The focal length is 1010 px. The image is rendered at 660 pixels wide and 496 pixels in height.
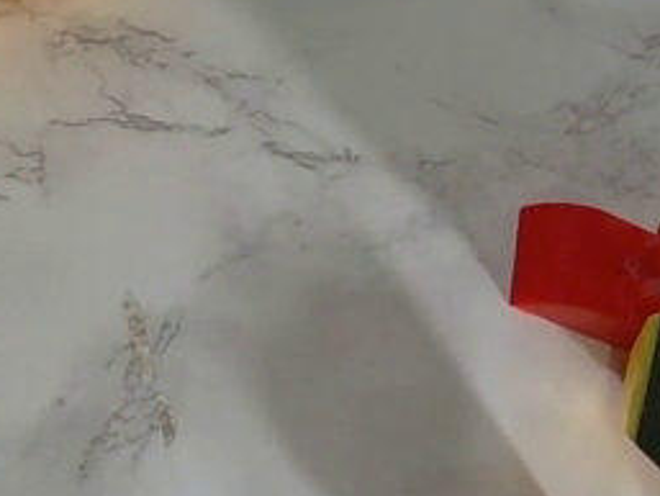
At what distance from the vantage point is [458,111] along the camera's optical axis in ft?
0.986

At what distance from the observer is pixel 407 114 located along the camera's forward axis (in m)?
0.290

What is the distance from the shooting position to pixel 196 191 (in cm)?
25.1

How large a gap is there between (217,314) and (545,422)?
10.5 cm

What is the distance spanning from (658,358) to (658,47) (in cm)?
13.7

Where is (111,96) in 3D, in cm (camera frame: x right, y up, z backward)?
(-5.4, 3.7, -24.4)

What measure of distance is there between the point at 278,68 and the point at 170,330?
0.259ft

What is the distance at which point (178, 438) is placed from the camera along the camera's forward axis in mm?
235

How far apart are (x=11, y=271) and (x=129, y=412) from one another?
1.64 inches

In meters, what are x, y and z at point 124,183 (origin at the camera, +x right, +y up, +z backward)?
(-0.050, 0.016, -0.241)

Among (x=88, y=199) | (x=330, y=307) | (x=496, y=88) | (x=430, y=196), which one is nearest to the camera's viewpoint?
(x=88, y=199)

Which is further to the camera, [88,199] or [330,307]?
[330,307]

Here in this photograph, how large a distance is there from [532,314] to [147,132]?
125 mm

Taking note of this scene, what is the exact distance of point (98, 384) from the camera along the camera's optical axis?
228 mm

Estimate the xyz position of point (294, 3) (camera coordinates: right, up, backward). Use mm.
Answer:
(-10, 69, -278)

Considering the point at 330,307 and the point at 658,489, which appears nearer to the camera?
the point at 330,307

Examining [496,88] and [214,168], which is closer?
[214,168]

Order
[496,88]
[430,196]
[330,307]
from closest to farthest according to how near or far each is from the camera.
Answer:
[330,307] → [430,196] → [496,88]

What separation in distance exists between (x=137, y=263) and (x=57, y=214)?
2.2cm

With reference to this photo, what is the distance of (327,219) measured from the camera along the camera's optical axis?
0.881 ft

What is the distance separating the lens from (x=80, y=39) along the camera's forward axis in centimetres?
24.4

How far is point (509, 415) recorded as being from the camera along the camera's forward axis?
0.285 m

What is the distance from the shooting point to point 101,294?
0.233 metres
